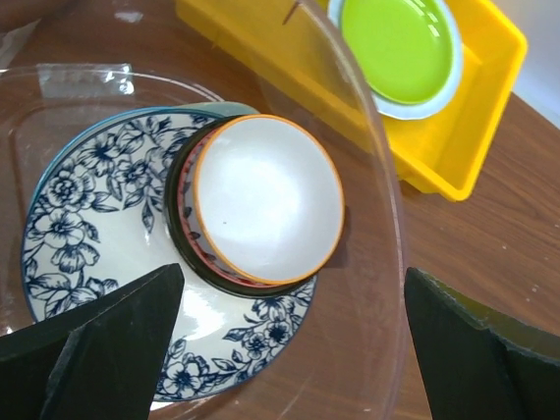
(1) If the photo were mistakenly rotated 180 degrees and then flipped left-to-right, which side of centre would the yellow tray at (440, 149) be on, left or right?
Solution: right
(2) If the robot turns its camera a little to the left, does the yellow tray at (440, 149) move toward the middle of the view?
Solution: no
